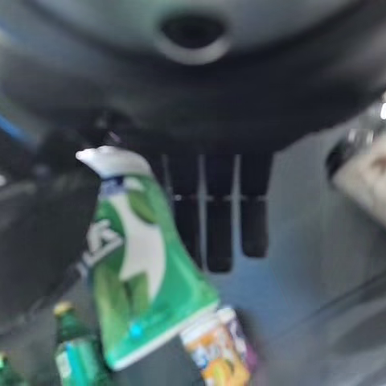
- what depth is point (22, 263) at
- 7.3 centimetres
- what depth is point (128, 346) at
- 8.5 centimetres
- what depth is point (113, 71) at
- 5.2 centimetres
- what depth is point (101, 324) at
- 9.2 centimetres
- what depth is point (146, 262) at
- 9.2 centimetres
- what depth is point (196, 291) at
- 9.1 centimetres
